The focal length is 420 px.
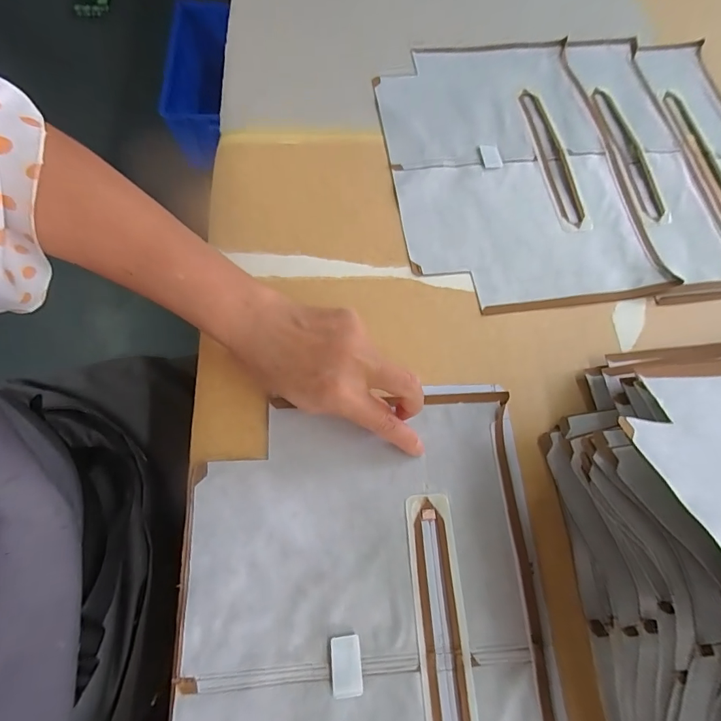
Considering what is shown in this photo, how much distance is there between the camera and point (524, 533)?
1.015 ft

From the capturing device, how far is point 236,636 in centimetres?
27.2

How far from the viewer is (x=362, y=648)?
273mm

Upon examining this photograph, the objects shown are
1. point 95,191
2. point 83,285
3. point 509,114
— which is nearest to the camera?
point 95,191

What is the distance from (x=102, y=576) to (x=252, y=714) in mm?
137

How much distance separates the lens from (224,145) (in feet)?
1.408

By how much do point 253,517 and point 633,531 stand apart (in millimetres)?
250

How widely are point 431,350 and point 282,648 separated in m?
0.245

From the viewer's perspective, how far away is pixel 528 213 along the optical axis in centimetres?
41.1

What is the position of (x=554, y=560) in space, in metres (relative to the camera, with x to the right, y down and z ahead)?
(0.141, 0.145, 0.304)

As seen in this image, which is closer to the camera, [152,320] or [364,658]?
[364,658]

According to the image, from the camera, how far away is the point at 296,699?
26.2 centimetres

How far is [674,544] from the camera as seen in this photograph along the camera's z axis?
231 mm

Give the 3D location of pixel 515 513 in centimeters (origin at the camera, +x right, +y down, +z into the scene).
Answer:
(11.7, 11.5, 31.4)

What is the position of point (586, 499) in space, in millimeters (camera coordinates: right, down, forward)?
(162, 100, 298)

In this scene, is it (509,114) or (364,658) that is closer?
(364,658)

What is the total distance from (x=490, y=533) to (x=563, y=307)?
0.212 meters

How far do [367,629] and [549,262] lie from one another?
346 millimetres

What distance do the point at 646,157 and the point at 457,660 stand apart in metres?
0.504

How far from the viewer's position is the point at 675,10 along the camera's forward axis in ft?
2.122

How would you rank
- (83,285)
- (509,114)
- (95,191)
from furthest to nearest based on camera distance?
(83,285) > (509,114) > (95,191)

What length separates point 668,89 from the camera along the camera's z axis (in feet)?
1.589

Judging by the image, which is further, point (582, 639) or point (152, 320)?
point (152, 320)
